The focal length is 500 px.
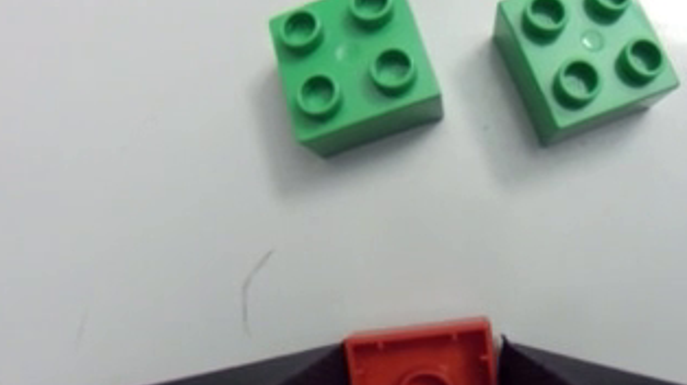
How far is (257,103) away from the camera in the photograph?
12.7 cm

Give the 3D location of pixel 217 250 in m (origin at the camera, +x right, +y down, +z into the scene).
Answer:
(-0.033, 0.015, 0.126)

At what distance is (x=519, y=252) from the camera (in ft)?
0.357

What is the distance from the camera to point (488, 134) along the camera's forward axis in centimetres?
11.3

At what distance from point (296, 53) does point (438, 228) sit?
0.168 ft

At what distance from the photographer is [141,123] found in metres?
0.136

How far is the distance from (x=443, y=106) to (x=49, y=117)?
12.8 cm

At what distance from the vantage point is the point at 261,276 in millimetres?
123

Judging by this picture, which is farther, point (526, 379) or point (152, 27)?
point (152, 27)

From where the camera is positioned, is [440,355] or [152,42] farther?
[152,42]

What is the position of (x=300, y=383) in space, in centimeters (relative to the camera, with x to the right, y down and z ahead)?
(-1.0, 3.9, 9.8)

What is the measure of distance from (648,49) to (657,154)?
0.029 metres

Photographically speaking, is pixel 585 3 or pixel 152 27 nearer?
pixel 585 3

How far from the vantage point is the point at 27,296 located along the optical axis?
0.143 m

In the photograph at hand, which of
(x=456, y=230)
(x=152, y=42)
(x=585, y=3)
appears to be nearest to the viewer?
(x=585, y=3)

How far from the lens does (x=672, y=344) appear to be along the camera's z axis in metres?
0.097

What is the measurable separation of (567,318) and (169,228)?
0.344 feet

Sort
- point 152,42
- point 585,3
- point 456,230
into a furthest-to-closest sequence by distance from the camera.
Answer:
point 152,42 → point 456,230 → point 585,3

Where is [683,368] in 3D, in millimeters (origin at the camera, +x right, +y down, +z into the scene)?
(83, 43, 96)

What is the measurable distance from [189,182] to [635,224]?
114 millimetres

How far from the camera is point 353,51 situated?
10.2 cm

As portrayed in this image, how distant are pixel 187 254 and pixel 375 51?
0.072 meters

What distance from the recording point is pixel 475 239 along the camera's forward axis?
11.1 cm
